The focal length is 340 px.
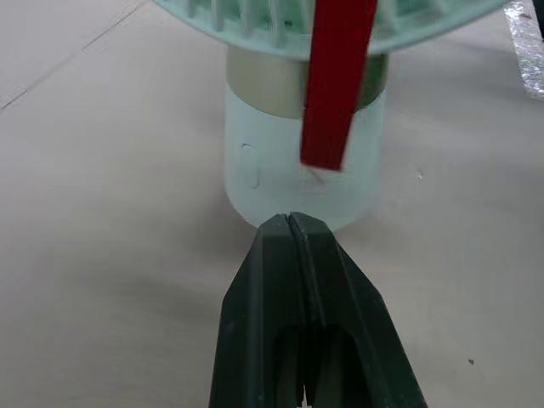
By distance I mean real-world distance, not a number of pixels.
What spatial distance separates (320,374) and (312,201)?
0.087m

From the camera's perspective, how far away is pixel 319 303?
0.200ft

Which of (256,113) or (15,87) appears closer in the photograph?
(256,113)

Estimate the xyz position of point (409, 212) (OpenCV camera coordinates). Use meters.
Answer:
(0.075, 0.005, 0.184)

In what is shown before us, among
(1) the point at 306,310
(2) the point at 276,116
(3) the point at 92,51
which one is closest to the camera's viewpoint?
(1) the point at 306,310

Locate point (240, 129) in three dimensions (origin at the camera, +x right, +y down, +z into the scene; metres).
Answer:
(-0.013, -0.029, 0.131)

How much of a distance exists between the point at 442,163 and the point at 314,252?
0.174 metres

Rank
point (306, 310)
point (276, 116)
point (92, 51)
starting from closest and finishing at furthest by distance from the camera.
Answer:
1. point (306, 310)
2. point (276, 116)
3. point (92, 51)

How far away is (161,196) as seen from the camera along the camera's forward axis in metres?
0.181

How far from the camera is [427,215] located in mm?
183

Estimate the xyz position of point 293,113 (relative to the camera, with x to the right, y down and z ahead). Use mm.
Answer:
(7, -31, 114)

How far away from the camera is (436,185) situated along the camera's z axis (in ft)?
0.648

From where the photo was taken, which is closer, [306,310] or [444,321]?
[306,310]

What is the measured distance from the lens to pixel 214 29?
9.0 centimetres

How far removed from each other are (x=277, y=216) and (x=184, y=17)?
6.1 cm

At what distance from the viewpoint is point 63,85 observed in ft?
0.802

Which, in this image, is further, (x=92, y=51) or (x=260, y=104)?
(x=92, y=51)

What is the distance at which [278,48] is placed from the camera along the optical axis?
0.087 m

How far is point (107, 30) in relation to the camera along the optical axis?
0.970 feet

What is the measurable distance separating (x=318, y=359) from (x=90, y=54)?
11.91 inches

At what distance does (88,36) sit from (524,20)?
43.8 centimetres

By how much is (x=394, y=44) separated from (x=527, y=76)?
0.291m

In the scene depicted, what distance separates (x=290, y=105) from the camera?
112mm
